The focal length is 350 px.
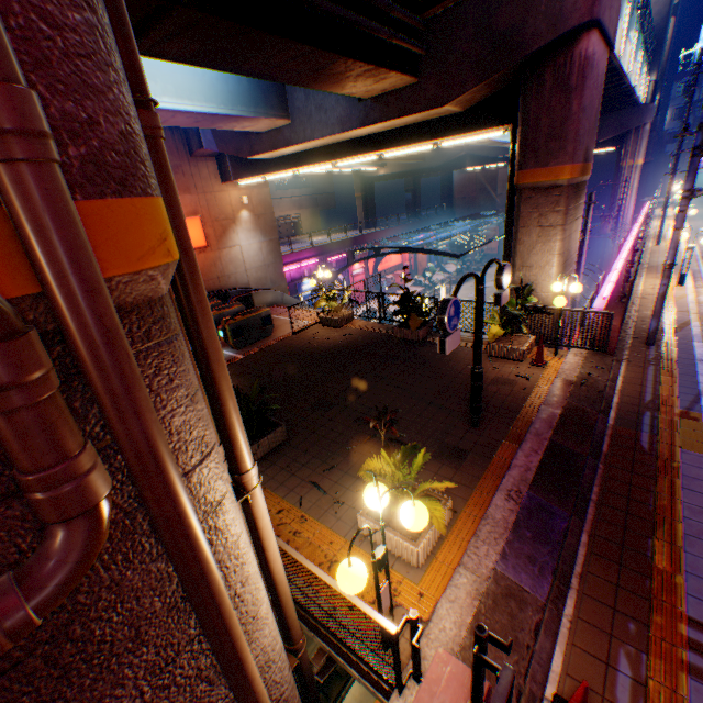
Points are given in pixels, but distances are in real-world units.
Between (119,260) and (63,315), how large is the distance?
0.43m

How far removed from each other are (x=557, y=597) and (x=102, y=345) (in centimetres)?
575

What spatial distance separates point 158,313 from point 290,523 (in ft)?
16.3

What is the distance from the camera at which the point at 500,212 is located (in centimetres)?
4734

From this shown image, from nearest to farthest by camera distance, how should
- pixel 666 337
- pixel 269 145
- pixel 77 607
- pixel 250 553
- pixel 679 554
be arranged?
pixel 77 607 < pixel 250 553 < pixel 679 554 < pixel 666 337 < pixel 269 145

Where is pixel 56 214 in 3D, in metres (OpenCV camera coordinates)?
(-0.99, -0.46, 1.18)

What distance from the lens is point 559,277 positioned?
34.9ft

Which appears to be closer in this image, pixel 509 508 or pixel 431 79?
pixel 509 508

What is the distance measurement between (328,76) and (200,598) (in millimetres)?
10961

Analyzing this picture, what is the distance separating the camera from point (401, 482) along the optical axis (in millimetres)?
4738

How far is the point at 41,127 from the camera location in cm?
112

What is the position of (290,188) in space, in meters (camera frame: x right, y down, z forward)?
(-9.48, -25.38, 54.69)

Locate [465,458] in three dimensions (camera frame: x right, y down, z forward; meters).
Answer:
(2.18, 2.05, 6.74)

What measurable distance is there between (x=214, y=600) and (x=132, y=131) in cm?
248

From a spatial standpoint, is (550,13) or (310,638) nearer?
(550,13)

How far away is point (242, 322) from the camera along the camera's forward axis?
13109 millimetres

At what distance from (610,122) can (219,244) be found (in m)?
35.3

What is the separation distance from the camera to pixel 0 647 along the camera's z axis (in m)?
1.27

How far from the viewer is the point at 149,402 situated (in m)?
1.56

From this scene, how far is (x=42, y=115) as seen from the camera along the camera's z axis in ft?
3.71

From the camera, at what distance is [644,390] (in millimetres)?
8406

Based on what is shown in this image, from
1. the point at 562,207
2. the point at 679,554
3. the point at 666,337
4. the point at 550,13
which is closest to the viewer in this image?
the point at 679,554

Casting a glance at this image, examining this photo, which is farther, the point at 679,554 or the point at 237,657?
the point at 679,554
